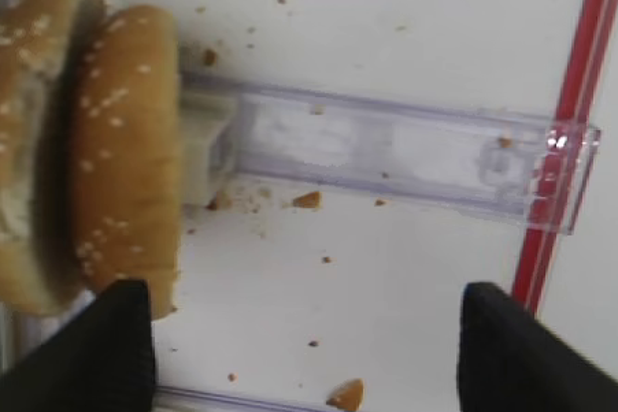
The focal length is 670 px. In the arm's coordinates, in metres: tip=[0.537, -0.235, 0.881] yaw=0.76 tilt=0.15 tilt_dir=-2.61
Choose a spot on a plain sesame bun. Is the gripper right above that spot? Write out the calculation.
Plain sesame bun: pixel (13, 156)
Spot straight below the gripper: (353, 133)
Offset right in the image ≈ -0.066 m
Offset up in the image ≈ 0.021 m (measured parallel to the ground, though from here the point appears below the landing spot)
Image right, in the arm's axes = (cos(yaw), sin(yaw)) = (cos(0.76), sin(0.76)) = (0.725, 0.689)
Image up, in the arm's axes = (-sin(yaw), cos(yaw)) = (-0.689, 0.725)
Move = offset right × image right + offset up × image up = -0.066 × (0.725, 0.689) + 0.021 × (-0.689, 0.725) = (-0.062, -0.030) m
Goal = tip + move = (0.537, -0.235) + (-0.062, -0.030) = (0.475, -0.265) m
Distance to move = √((-0.062)² + (-0.030)²) = 0.069 m
Lined up (within 0.02 m)? 0.069 ≥ 0.02, so no
